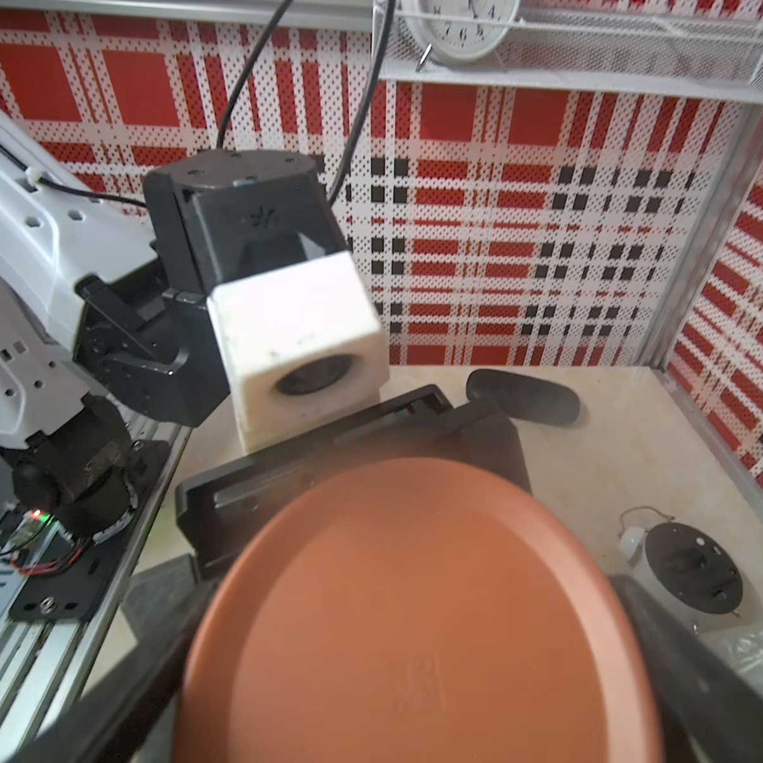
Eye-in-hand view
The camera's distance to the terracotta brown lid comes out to 8.1 cm.
